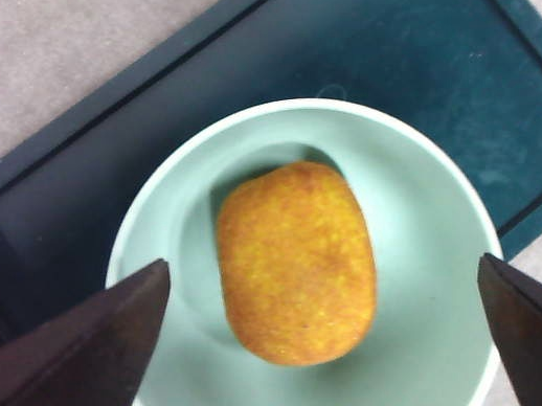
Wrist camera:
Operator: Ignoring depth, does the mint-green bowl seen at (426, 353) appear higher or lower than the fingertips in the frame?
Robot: Lower.
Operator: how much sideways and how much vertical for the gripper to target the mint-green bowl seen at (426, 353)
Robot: Right: 3.4 cm, down: 5.3 cm.
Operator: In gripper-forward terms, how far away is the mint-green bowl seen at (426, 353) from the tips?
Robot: 2.8 cm.
